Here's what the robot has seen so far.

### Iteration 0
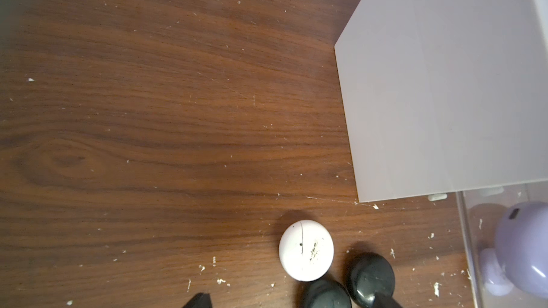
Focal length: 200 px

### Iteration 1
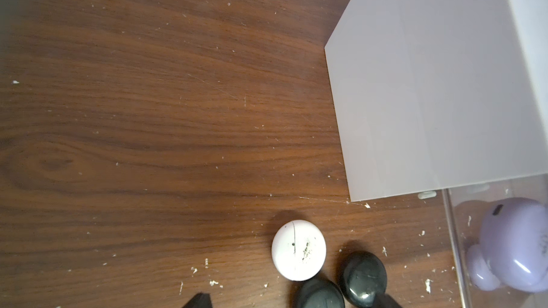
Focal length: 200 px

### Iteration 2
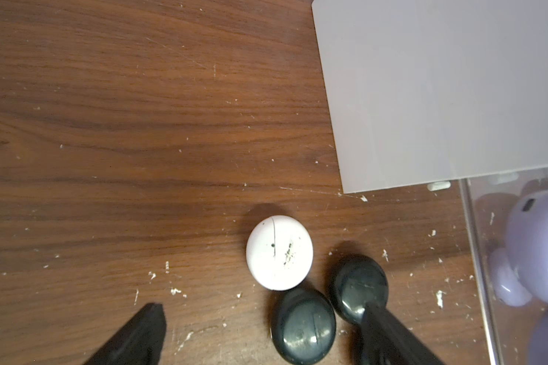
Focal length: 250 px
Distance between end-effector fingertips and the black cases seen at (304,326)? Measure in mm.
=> approx. 96 mm
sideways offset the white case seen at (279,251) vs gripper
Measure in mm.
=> 13 mm right
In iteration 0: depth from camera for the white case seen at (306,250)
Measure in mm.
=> approx. 172 mm
